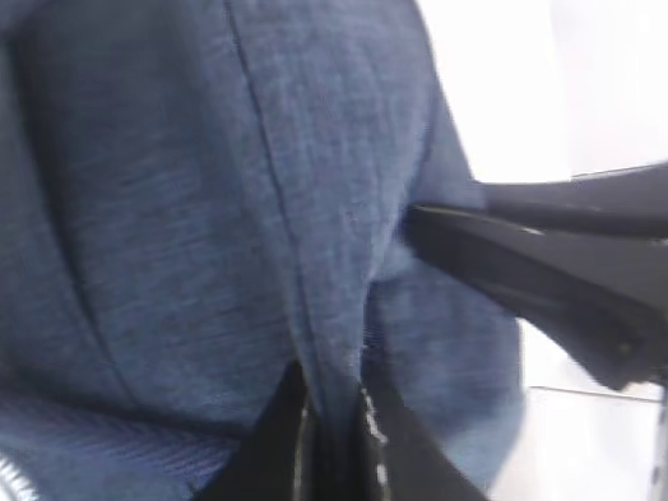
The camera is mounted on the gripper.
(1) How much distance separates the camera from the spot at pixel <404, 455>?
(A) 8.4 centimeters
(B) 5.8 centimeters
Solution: A
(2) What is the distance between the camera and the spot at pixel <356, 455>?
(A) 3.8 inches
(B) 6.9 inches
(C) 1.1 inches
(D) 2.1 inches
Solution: A
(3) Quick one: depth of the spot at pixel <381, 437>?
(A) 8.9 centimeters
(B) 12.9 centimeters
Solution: A
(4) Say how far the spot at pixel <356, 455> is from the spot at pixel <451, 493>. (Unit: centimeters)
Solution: 2.4 centimeters
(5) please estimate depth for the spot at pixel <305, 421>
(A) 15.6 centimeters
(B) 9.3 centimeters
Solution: B
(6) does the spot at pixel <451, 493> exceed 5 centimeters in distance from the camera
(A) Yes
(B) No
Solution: A
